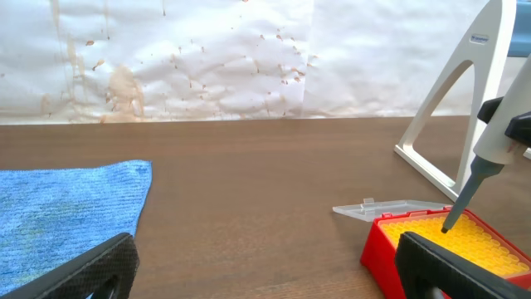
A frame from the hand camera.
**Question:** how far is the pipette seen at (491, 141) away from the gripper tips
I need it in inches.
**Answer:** 8.7 in

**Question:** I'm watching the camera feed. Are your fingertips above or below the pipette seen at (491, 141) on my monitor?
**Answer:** below

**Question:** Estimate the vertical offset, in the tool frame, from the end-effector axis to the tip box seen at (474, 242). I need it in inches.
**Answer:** 4.9 in down

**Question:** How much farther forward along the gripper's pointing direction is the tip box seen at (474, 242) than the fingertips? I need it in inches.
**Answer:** 5.5 in

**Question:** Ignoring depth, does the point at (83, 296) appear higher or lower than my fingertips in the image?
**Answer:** lower

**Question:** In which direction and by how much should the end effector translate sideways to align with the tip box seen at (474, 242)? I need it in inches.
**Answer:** 8.0 in to the right

